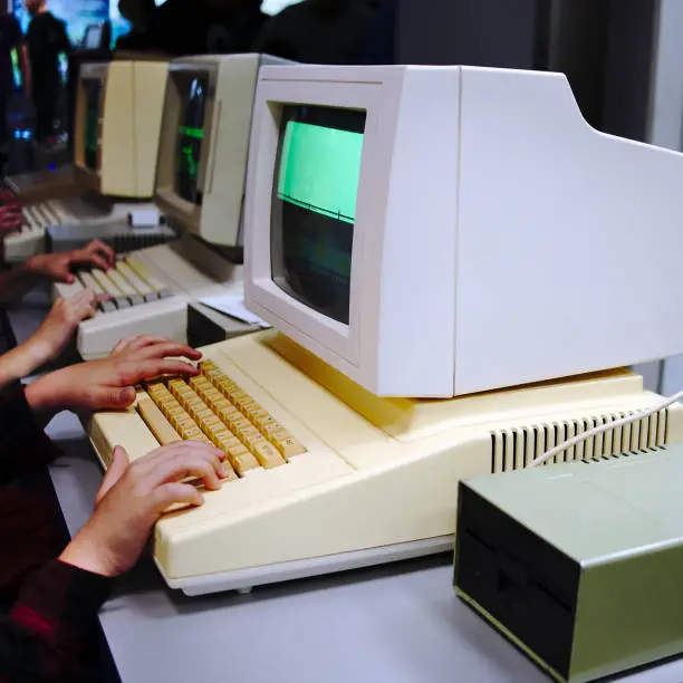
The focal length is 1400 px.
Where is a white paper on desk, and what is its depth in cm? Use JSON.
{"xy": [234, 309], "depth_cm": 179.9}
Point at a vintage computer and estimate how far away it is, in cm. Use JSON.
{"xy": [185, 209], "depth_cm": 203.7}
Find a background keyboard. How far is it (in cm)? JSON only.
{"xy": [122, 285], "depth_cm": 204.0}
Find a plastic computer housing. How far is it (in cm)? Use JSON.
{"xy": [213, 144], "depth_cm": 192.0}
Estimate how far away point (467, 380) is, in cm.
140.2
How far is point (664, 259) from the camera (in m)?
1.470
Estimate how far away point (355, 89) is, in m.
1.395
